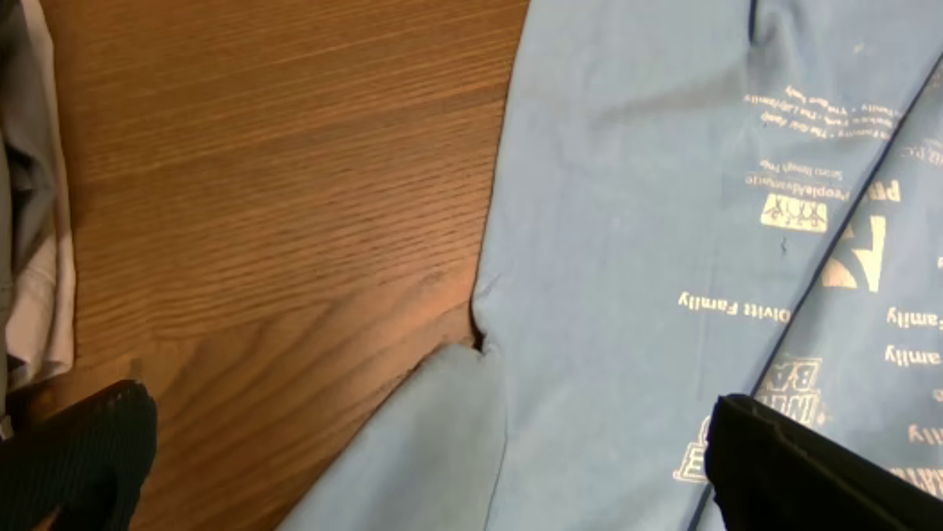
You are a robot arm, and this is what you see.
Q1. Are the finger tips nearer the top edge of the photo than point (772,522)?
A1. yes

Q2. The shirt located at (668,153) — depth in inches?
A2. 13.0 in

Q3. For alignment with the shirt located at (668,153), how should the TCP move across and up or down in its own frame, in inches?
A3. 5.2 in right, 1.8 in down

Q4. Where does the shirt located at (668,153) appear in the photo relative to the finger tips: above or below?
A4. above

